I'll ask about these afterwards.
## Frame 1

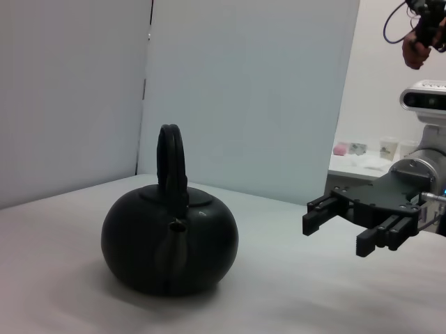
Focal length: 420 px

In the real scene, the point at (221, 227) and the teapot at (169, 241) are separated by 2.2 inches, point to point.
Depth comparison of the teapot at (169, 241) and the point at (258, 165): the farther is the point at (258, 165).
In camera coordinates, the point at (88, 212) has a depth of 24.4 inches.
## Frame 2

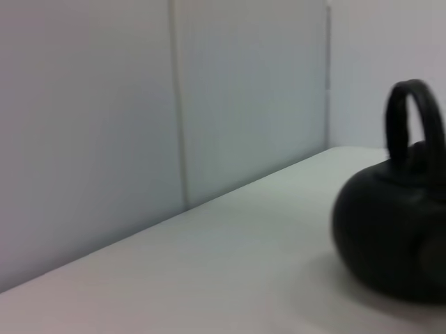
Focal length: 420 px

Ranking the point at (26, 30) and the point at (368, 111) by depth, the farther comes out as the point at (368, 111).
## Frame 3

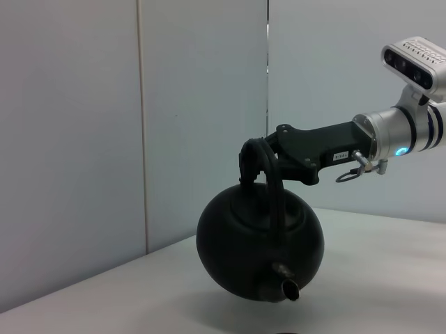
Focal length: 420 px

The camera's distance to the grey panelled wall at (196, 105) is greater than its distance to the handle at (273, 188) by 14.4 inches.
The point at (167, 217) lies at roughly 27.3 inches from the camera.
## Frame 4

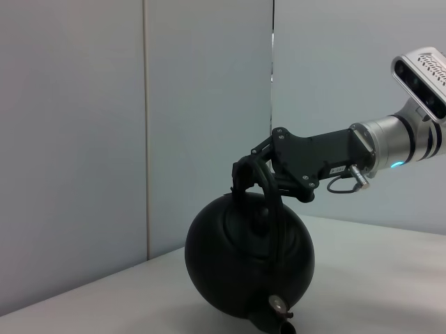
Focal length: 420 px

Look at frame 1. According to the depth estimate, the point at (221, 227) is 15.1 inches from the camera.
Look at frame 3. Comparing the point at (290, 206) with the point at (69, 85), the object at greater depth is the point at (69, 85).
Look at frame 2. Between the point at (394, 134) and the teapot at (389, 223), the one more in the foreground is the teapot at (389, 223).
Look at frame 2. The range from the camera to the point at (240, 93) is 24.0 inches.
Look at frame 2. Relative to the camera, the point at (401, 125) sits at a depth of 12.8 inches.
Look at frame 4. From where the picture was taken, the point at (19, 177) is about 18.9 inches away.
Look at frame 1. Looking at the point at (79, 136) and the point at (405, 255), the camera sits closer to the point at (405, 255).
